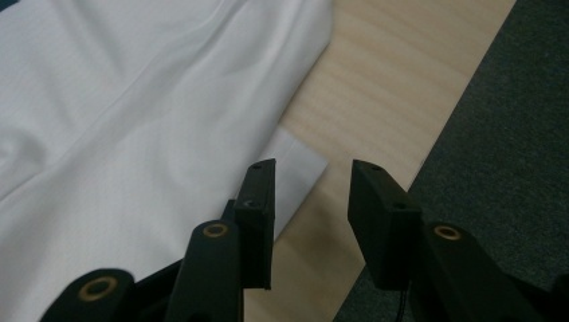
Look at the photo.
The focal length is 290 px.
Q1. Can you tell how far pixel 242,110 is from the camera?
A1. approximately 17.6 centimetres

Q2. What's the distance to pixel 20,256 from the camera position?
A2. approximately 16.2 centimetres

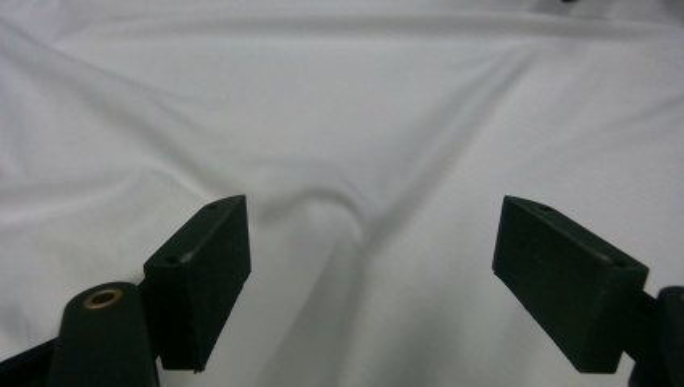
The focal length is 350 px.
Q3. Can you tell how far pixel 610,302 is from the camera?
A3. approximately 6.7 centimetres

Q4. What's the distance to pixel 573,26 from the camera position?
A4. approximately 22.5 centimetres

